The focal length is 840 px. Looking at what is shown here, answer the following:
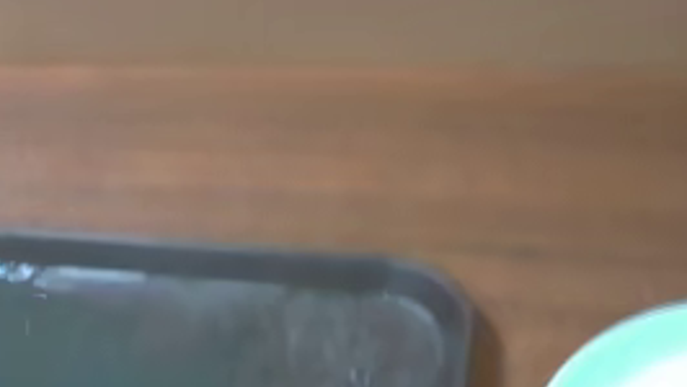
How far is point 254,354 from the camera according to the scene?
377mm

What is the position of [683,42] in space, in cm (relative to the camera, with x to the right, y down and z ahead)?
(24.1, -10.7, 57.8)

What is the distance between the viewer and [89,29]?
2.210ft

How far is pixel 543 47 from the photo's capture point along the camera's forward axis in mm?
602

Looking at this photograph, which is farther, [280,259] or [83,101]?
[83,101]

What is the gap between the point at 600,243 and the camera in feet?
1.386

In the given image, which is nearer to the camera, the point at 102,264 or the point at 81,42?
the point at 102,264

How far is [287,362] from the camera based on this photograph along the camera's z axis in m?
0.370

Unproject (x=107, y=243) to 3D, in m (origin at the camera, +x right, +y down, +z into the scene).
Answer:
(-0.122, 0.025, 0.442)

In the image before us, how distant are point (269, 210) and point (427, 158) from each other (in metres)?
0.101

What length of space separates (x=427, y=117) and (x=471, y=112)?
0.098 feet

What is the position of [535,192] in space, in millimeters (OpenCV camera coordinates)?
(107, -1, 467)

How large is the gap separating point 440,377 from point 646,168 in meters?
0.203

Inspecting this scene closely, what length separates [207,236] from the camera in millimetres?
461

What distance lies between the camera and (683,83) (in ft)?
1.832

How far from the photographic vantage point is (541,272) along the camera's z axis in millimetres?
407

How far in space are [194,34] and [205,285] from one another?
29.4cm

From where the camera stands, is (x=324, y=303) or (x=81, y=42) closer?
(x=324, y=303)

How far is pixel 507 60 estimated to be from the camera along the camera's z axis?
0.613 meters

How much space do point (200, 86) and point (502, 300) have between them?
0.323m

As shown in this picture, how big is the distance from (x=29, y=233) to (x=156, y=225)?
6.6cm
